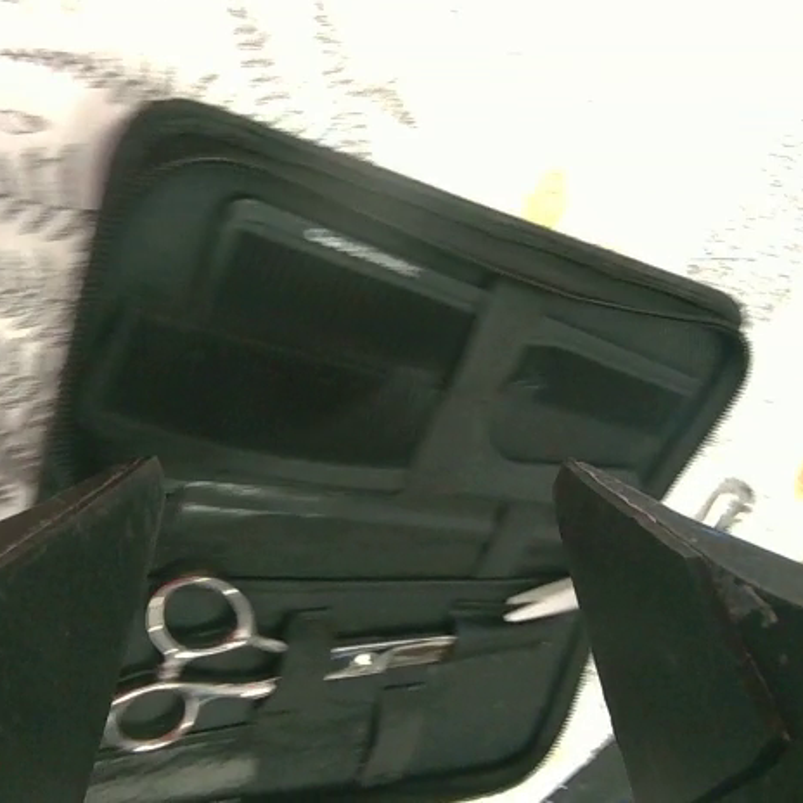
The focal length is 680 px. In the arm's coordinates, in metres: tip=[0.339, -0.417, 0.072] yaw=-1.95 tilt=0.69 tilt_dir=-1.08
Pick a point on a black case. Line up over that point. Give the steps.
Black case: pixel (362, 362)
Where the gripper would land: (304, 426)
Gap right in the picture ~ 0.017 m
Gap up in the picture ~ 0.015 m
Picture right, in the arm's axes = (cos(yaw), sin(yaw)) = (cos(-1.95), sin(-1.95)) = (-0.370, -0.929)
Picture up, in the arm's axes = (-sin(yaw), cos(yaw)) = (0.929, -0.370)
Move = gap right * picture right + gap up * picture up = 0.017 * (-0.370, -0.929) + 0.015 * (0.929, -0.370) = (0.008, -0.021) m
Goal = tip + move = (0.339, -0.417) + (0.008, -0.021) = (0.347, -0.438) m
Length of the move = sqrt(0.008**2 + (-0.021)**2) = 0.022 m
Lined up before the move (within 0.02 m)? 0.022 >= 0.02, so no
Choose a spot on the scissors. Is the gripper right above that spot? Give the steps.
Scissors: pixel (353, 660)
Where the gripper would land: (304, 426)
Gap right in the picture ~ 0.020 m
Gap up in the picture ~ -0.092 m
Picture right, in the arm's axes = (cos(yaw), sin(yaw)) = (cos(-1.95), sin(-1.95)) = (-0.370, -0.929)
Picture up, in the arm's axes = (-sin(yaw), cos(yaw)) = (0.929, -0.370)
Move = gap right * picture right + gap up * picture up = 0.020 * (-0.370, -0.929) + (-0.092) * (0.929, -0.370) = (-0.093, 0.015) m
Goal = tip + move = (0.339, -0.417) + (-0.093, 0.015) = (0.246, -0.402) m
Length of the move = sqrt((-0.093)**2 + 0.015**2) = 0.094 m
Lined up (within 0.02 m)? 0.094 >= 0.02, so no
